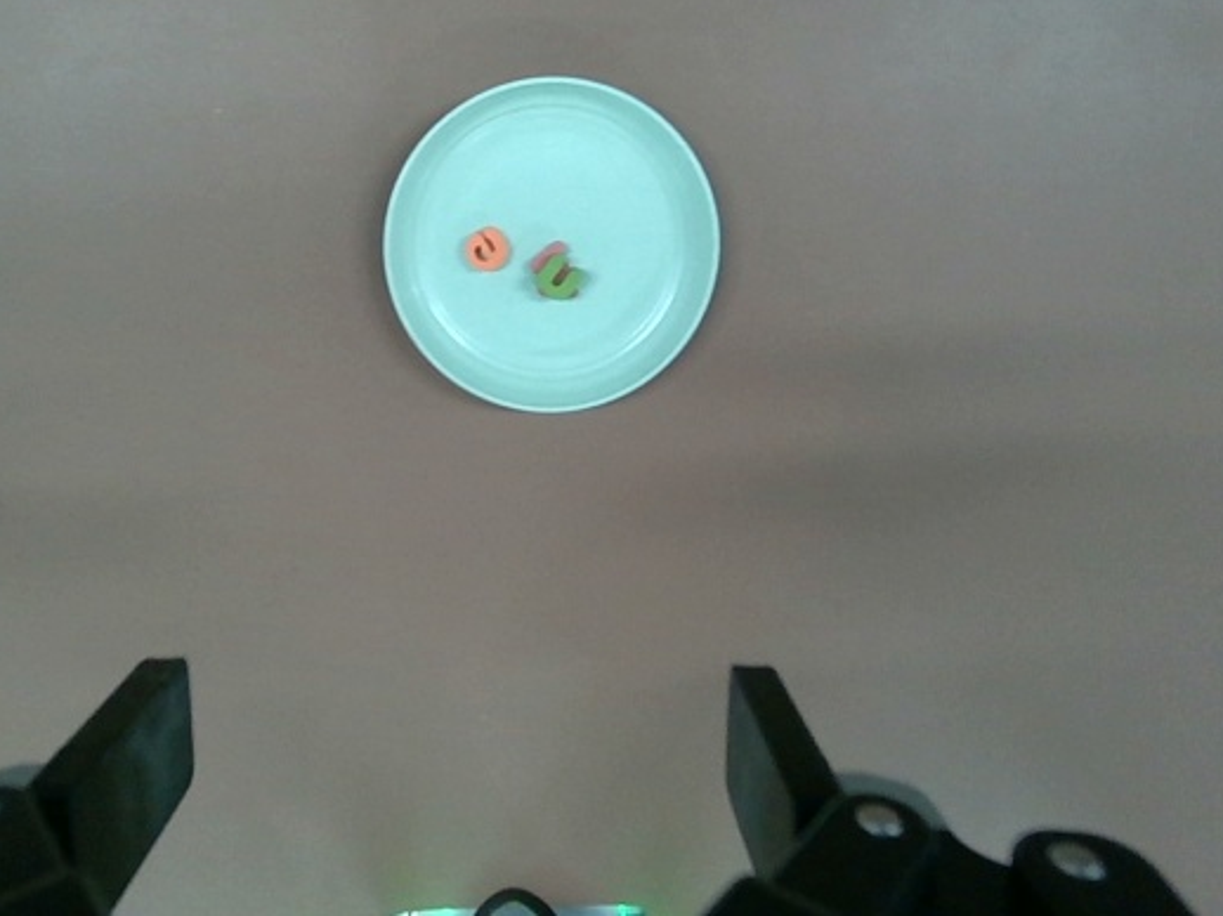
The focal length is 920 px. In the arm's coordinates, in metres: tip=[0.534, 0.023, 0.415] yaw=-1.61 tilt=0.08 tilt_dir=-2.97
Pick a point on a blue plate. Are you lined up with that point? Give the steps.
Blue plate: at (572, 161)
Where the gripper would land: (492, 323)
Offset right in the picture ≈ 0.049 m
Offset up in the picture ≈ 0.098 m
Picture right, in the arm's axes = (cos(yaw), sin(yaw)) = (cos(-1.61), sin(-1.61)) = (-0.039, -0.999)
Picture up, in the arm's axes = (-sin(yaw), cos(yaw)) = (0.999, -0.039)
Move = offset right * picture right + offset up * picture up = 0.049 * (-0.039, -0.999) + 0.098 * (0.999, -0.039) = (0.096, -0.053) m
Goal = tip + move = (0.534, 0.023) + (0.096, -0.053) = (0.630, -0.030) m
Length of the move = sqrt(0.096^2 + (-0.053)^2) = 0.110 m
Lined up (within 0.02 m)? 0.110 >= 0.02, so no
